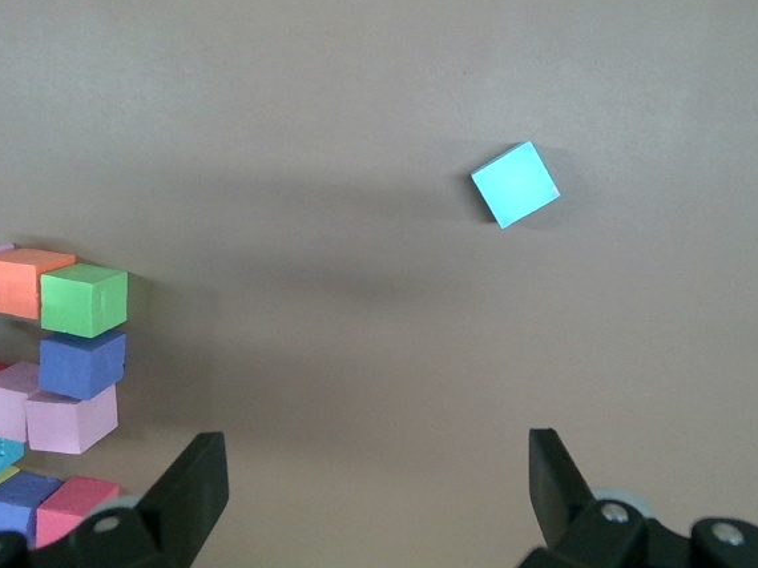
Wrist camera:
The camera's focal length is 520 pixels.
**If a tool sweeps the purple block at <80, 367> leftward in the camera image, does the purple block at <80, 367> get closer to the light blue block at <513, 182>? Answer in JSON.**
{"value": "no"}

**If an object sitting exactly at the photo's centre swapped places with the purple block at <80, 367>, which way would the purple block at <80, 367> move, left or right? Answer in JSON.**
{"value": "right"}

**Copying the photo's arrangement of the pink block at <65, 425> and the light blue block at <513, 182> onto a shelf, which side would the light blue block at <513, 182> occupy, left or right? Answer in JSON.**
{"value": "right"}

